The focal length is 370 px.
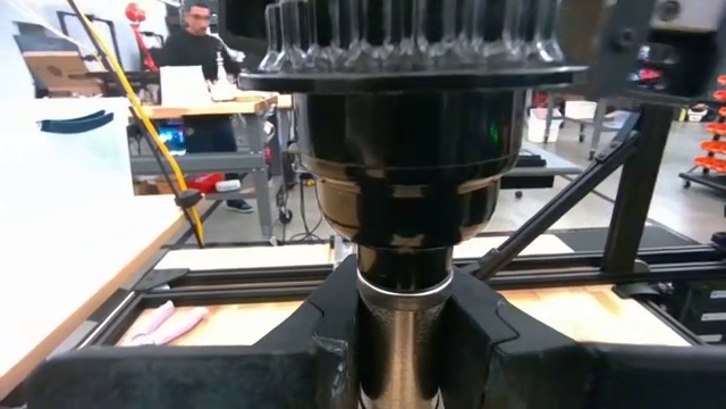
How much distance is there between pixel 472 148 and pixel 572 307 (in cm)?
47.1

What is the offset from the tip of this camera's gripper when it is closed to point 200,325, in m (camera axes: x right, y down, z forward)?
(-0.201, 0.116, 0.311)

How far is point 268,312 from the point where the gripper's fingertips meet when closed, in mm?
366

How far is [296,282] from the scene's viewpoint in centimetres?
46.4

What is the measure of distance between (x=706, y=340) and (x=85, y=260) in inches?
31.40

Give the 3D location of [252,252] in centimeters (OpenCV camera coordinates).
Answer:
(-16.7, 6.5, 53.9)

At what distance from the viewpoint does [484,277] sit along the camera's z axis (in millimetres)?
483

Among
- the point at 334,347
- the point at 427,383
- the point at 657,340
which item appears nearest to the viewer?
the point at 334,347

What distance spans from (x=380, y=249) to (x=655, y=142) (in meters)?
0.507

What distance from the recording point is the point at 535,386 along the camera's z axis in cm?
4.8

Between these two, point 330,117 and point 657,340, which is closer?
point 330,117

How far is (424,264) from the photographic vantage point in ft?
0.244

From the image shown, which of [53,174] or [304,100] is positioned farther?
[53,174]

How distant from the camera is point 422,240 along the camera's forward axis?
0.070 meters

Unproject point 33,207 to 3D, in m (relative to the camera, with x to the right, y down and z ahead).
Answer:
(-0.536, -0.001, 0.585)

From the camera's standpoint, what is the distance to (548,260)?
503mm

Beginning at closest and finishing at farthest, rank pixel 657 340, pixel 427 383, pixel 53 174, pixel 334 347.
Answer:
pixel 334 347, pixel 427 383, pixel 657 340, pixel 53 174

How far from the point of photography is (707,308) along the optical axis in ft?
1.531

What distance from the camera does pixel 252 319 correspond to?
430 mm

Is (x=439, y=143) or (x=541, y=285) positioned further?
(x=541, y=285)

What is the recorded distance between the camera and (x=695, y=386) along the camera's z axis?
3.7 cm

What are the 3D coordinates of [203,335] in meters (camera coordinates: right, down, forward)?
(-0.180, 0.141, 0.405)

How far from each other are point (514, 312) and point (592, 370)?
1.23 inches

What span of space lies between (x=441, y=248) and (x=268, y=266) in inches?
17.53

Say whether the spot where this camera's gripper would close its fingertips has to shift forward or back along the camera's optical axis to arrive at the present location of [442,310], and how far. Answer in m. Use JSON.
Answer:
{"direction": "back", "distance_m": 0.032}

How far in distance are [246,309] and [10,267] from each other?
34.5 cm

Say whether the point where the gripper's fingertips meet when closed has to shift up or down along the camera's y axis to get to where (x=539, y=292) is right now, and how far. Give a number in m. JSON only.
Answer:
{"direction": "down", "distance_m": 0.090}
